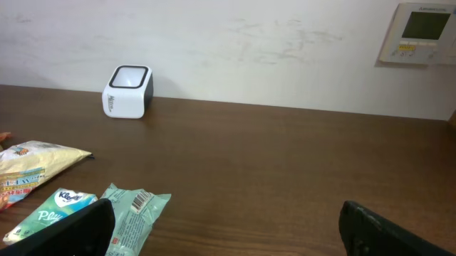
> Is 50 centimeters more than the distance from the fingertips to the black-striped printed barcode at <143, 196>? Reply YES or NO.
YES.
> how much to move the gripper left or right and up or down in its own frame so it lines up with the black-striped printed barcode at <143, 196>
Left: 9.8 centimeters / down: 11.6 centimeters.
